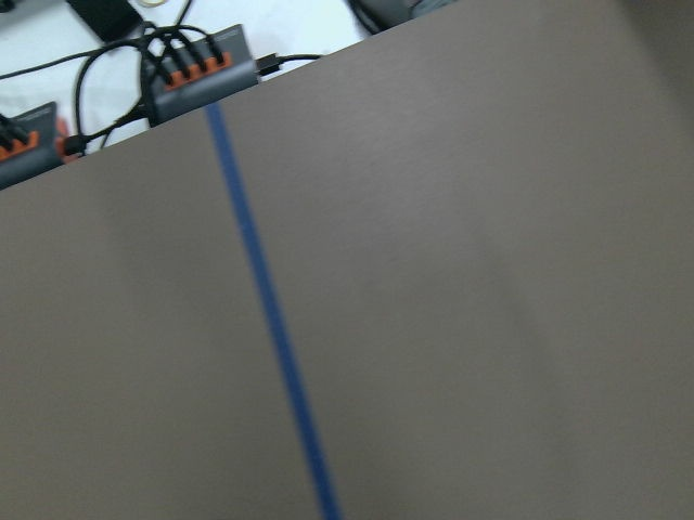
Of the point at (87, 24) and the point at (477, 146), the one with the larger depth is the point at (87, 24).
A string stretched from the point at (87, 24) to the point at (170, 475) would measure 0.386 meters.
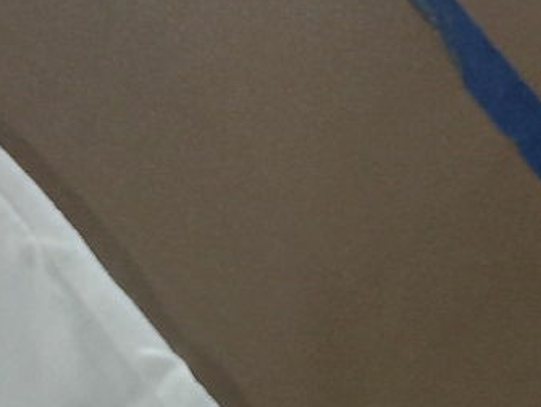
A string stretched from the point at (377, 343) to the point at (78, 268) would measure 0.069 meters.
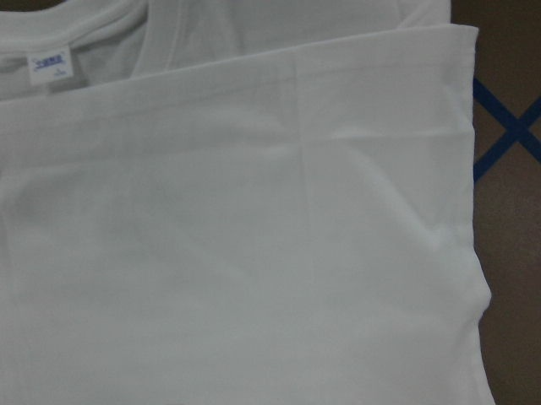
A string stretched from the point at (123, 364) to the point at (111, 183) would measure 0.142 meters.
